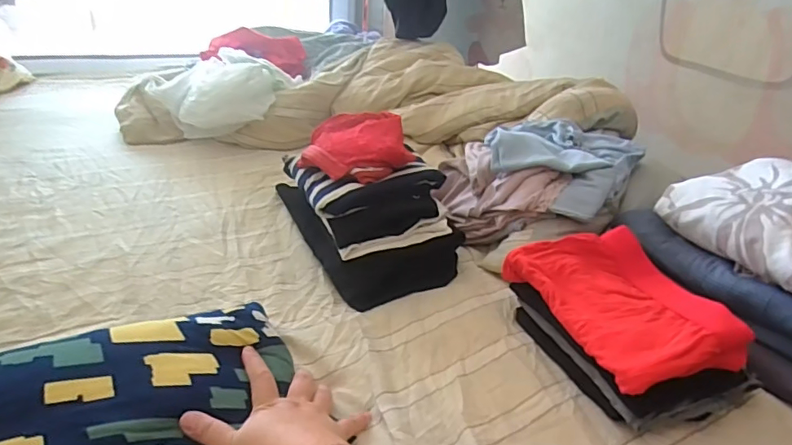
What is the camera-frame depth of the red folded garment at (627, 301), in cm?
56.2
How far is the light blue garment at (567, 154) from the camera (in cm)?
77.6
